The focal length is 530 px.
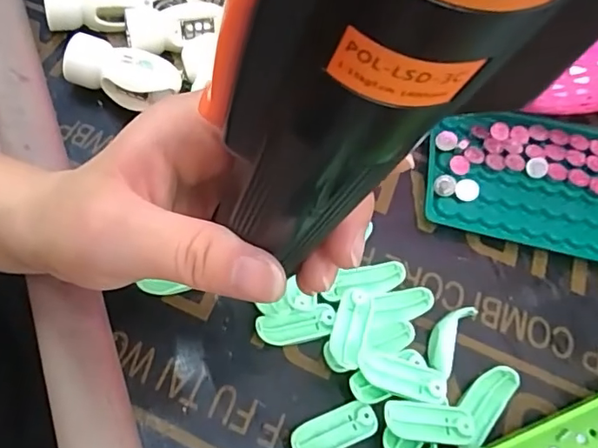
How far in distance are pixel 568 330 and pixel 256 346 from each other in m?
0.156

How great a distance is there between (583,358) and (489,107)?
0.777ft

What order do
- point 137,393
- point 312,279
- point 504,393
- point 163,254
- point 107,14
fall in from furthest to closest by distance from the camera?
point 107,14 → point 504,393 → point 137,393 → point 312,279 → point 163,254

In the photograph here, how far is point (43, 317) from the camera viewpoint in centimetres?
22.9

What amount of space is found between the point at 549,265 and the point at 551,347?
45 mm

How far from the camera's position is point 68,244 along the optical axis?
15.3 cm

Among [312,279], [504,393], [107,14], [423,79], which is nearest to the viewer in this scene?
[423,79]

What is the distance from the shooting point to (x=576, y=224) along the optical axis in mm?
323

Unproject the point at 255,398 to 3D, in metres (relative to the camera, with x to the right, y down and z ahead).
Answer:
(-0.021, 0.079, 0.244)

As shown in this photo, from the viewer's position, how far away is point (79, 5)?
30.9 cm

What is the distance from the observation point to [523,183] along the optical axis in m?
0.328

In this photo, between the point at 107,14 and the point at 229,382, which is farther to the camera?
the point at 107,14

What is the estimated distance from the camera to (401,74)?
0.248 ft

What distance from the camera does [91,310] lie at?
23.6cm

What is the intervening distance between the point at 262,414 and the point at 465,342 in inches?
4.16

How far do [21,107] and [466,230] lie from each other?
0.849ft

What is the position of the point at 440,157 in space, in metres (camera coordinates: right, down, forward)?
(0.079, -0.039, 0.327)

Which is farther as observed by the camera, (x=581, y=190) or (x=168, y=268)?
(x=581, y=190)

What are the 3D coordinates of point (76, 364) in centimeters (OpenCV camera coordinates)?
(-9.9, 6.2, 22.3)

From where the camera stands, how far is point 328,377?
0.837 feet

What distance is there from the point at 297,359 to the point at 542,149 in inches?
7.62

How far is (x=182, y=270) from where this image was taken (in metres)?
0.149

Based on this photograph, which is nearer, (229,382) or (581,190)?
(229,382)
